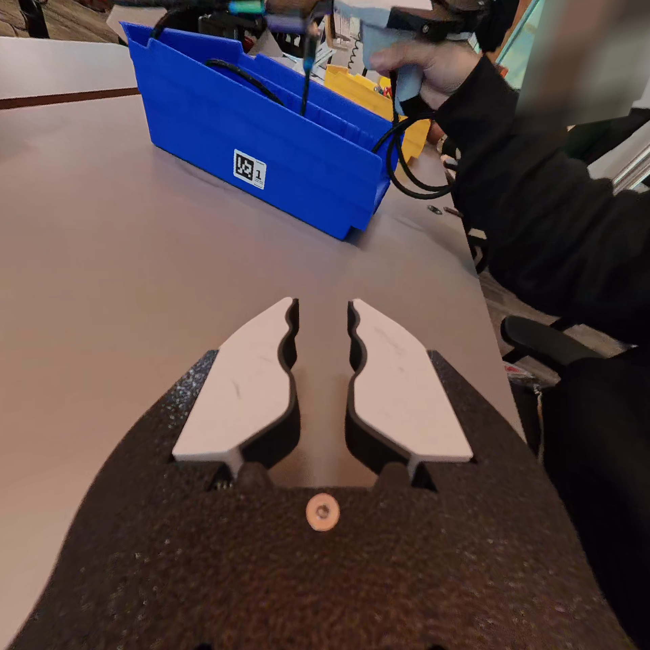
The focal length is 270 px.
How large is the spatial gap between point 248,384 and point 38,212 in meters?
0.264

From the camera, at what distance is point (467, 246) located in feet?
1.563

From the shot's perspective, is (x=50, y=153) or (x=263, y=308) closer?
(x=263, y=308)

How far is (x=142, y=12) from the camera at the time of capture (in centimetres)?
223.0

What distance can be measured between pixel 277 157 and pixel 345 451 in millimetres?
289

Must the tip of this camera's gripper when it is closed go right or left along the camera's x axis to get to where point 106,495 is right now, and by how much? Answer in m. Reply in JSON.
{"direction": "left", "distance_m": 0.044}

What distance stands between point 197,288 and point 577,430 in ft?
1.256

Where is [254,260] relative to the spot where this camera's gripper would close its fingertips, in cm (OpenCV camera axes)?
(-6.8, -5.2, 12.0)

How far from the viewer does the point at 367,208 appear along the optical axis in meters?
0.292

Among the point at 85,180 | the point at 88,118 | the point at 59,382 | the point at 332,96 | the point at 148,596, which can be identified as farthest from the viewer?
the point at 332,96

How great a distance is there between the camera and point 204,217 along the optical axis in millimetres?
280

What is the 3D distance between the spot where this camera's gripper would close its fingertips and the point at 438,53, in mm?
328

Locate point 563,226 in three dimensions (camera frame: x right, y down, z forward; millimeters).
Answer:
(274, -112, 313)

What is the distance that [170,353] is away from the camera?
0.583ft

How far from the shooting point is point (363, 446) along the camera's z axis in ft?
0.237

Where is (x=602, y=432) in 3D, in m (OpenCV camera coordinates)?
(0.257, 0.099, 0.252)

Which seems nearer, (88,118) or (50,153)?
(50,153)

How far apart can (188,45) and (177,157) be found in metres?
0.135

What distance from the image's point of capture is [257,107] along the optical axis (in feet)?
0.857

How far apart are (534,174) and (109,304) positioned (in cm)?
43.1

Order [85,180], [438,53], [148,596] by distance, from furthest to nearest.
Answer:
1. [438,53]
2. [85,180]
3. [148,596]

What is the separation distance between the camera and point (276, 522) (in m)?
0.048

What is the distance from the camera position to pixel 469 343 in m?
0.296

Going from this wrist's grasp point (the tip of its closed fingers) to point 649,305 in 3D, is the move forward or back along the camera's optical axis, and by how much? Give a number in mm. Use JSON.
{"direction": "forward", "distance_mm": 147}

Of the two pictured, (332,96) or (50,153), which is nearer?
(50,153)

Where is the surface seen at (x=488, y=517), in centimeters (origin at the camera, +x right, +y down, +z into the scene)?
(3.1, 3.6, 5.2)

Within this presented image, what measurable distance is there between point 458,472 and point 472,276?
407 millimetres
